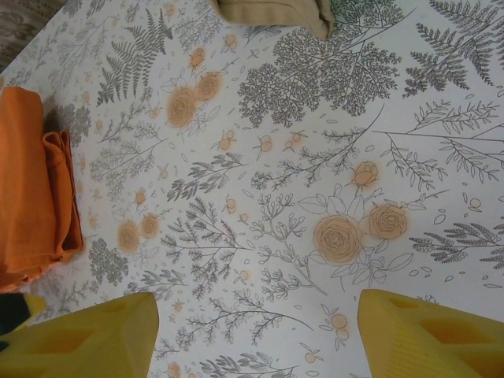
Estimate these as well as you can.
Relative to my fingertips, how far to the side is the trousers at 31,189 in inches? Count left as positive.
11.8
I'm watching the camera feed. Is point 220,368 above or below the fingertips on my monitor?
below
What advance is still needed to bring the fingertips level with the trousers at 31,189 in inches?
12.0
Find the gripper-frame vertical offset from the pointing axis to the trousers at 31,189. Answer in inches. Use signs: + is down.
4.1
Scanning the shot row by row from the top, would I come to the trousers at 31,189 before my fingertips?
yes
